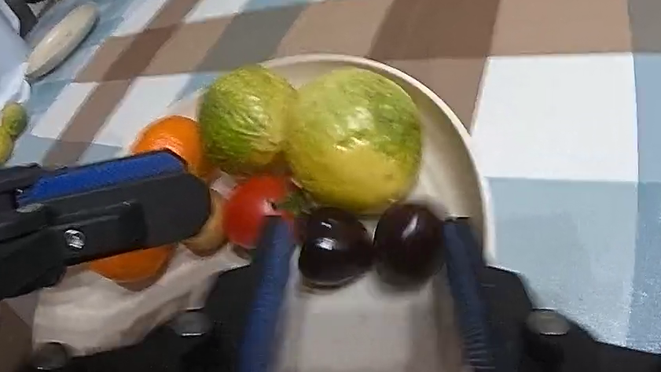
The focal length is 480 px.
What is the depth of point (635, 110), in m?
0.16
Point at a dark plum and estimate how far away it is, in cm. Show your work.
Location: (407, 244)
Endpoints: (406, 285), (410, 201)
Span in the image = √((410 - 406)² + (285 - 201)²) = 84 px
Real span ≈ 2.5 cm
Depth = focal length × real span / span in the image = 480 × 2.5 / 84 = 14.3 cm
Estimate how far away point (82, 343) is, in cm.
16.3
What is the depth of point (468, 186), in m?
0.14
